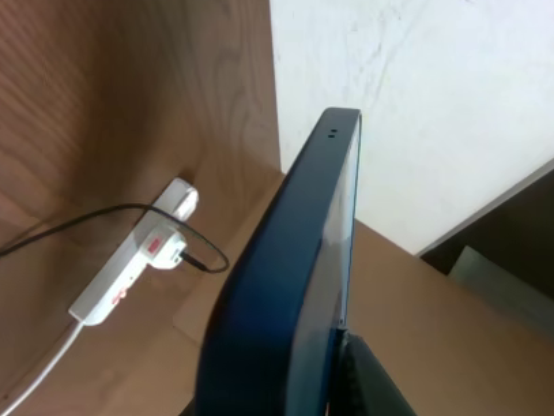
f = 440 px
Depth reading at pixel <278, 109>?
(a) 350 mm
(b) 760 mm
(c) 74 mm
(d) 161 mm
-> (b)
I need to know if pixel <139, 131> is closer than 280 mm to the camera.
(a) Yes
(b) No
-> (b)
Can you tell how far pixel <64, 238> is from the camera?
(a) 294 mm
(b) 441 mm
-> (b)
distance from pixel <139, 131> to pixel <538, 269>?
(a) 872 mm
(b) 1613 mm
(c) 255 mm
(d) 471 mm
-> (a)
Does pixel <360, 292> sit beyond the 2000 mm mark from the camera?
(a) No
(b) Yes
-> (a)
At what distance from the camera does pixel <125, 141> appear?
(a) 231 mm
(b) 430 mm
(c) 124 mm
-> (b)
